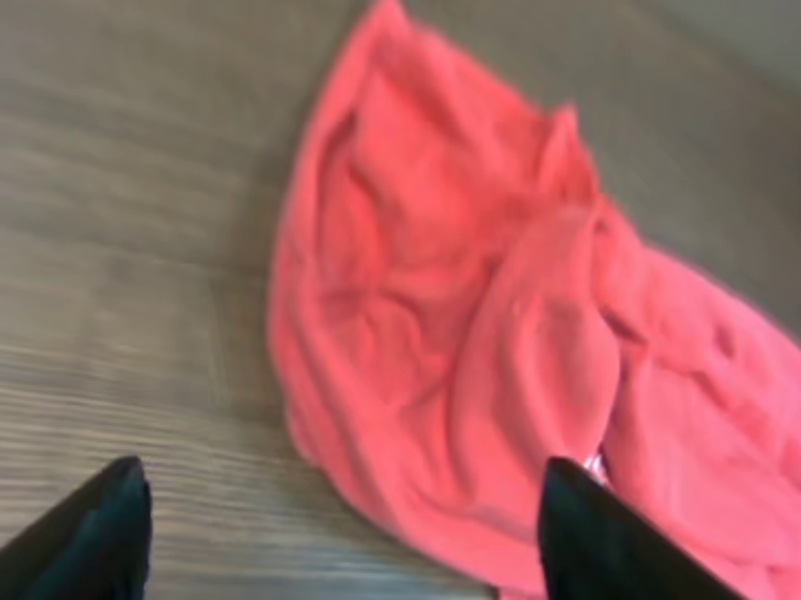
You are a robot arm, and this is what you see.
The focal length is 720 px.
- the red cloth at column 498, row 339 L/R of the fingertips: right
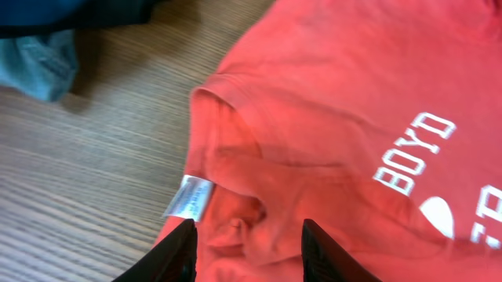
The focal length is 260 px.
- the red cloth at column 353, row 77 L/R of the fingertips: right
